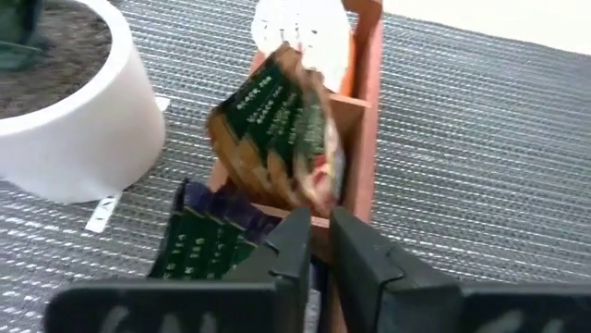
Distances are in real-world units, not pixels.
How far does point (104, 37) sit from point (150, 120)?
0.048 m

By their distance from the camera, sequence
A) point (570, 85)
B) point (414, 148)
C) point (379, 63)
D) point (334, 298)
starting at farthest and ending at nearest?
point (570, 85), point (414, 148), point (379, 63), point (334, 298)

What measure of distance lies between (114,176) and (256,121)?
0.326ft

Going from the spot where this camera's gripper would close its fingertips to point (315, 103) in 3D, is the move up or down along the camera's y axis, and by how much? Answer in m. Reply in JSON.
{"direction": "up", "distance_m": 0.051}

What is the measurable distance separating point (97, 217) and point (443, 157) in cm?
23.3

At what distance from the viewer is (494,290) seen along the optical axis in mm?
34

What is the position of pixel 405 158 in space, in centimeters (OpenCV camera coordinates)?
(7.8, -0.8, 21.6)

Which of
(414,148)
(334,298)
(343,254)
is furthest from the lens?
(414,148)

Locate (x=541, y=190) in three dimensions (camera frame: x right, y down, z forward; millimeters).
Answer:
(177, 15, 215)

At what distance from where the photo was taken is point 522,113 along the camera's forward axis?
0.821 feet

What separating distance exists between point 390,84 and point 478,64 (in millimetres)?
97

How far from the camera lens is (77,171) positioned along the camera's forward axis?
15.0cm

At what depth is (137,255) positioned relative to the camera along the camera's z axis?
0.166 metres

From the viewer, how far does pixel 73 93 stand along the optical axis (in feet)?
0.424

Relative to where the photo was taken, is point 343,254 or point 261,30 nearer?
point 343,254

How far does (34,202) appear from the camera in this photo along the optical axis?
17.3 cm

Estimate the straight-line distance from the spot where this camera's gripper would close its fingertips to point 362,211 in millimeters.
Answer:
38

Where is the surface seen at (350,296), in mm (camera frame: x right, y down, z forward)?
(14, 33, 76)

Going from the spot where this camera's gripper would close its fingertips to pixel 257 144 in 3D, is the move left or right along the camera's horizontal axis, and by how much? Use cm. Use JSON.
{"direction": "left", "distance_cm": 2.7}

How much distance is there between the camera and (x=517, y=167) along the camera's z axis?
222mm

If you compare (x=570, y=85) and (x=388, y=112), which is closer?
(x=388, y=112)

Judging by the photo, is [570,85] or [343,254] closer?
[343,254]

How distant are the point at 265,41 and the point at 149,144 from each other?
0.311 ft

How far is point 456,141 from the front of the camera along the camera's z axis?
8.99 inches

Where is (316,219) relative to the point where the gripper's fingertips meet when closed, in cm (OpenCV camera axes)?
(-0.2, 0.4, 2.7)

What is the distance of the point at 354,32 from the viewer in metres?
0.213

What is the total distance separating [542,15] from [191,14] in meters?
0.368
